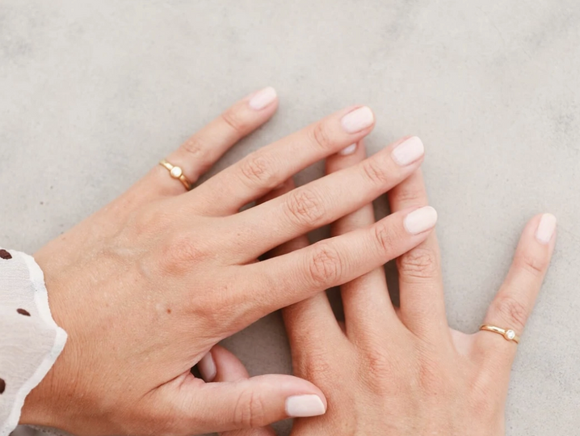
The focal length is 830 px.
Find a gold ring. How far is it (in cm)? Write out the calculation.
Pixel: (502, 332)
Edge pixels: (481, 326), (518, 337)
Size in the image = √((518 − 481)² + (337 − 326)²) = 39 px
Physical size ≈ 1.5 cm
Distance from the camera = focal length × physical size / size in the image = 830 × 1.5 / 39 = 31.9 cm
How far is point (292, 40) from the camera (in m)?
0.351
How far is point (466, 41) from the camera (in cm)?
34.7
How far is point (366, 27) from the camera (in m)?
0.350
